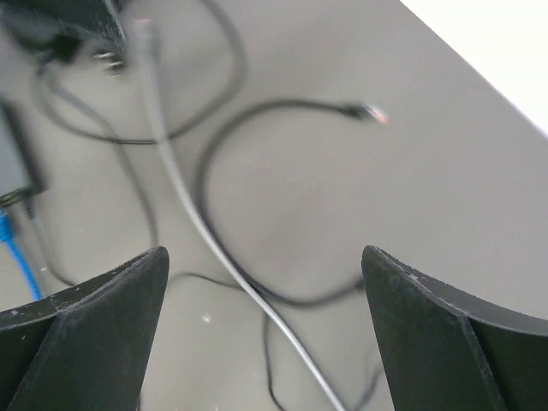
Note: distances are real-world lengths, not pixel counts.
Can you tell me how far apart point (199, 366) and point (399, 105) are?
33.4cm

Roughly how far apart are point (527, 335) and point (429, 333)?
1.31 inches

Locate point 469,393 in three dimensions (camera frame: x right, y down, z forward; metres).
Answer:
(0.041, 0.039, 0.070)

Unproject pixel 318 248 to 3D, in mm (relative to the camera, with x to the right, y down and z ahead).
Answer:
(44, 40, 331)

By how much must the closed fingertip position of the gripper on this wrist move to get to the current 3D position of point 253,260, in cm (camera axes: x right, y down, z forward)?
(-1.6, 3.0, 17.4)

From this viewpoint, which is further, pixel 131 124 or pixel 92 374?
pixel 131 124

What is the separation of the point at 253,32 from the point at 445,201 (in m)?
0.276

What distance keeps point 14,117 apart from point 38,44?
7.5cm

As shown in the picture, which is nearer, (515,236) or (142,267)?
(142,267)

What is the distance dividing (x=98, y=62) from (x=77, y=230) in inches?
6.88

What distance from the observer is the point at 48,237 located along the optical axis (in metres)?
0.310

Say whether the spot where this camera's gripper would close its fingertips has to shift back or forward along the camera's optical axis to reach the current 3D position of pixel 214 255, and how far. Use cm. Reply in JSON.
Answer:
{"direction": "forward", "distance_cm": 17.2}

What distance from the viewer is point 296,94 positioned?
35.8cm

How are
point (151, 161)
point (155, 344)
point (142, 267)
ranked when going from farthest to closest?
1. point (151, 161)
2. point (155, 344)
3. point (142, 267)

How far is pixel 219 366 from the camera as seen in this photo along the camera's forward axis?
0.994ft

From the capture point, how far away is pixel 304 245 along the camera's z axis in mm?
330

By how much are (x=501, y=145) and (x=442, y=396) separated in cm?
37.7

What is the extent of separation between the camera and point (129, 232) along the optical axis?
31.8 cm

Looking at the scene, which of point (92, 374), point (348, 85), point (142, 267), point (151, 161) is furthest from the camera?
point (348, 85)

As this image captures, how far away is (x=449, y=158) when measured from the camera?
0.361 m

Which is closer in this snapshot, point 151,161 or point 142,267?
point 142,267

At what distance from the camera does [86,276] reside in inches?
12.07

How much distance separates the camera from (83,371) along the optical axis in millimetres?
80

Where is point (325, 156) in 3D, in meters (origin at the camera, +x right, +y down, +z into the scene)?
(0.054, -0.054, 0.348)

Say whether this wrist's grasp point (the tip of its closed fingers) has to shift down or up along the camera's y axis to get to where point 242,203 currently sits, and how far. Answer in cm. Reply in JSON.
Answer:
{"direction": "up", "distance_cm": 2.5}

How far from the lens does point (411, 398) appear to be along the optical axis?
9.8 centimetres

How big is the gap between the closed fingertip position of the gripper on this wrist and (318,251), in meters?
0.188
